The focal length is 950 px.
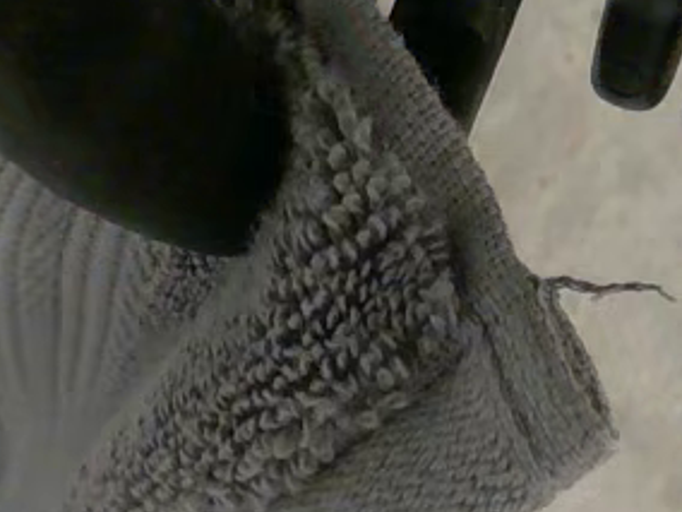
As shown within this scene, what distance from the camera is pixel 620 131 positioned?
26.71 inches

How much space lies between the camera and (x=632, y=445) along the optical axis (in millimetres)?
671

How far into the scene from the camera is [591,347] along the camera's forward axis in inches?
26.91

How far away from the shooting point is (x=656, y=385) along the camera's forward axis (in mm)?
664

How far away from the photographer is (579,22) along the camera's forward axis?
691 millimetres

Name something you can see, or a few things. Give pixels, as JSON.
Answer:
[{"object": "towel", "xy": [200, 477]}]
